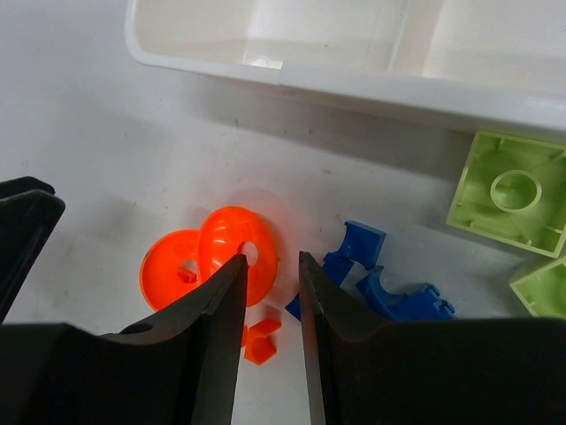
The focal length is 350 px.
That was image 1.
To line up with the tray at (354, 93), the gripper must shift right.
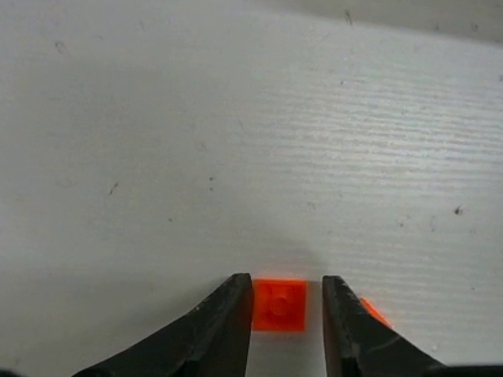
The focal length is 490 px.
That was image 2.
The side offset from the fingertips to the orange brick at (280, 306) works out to 0.4cm left.
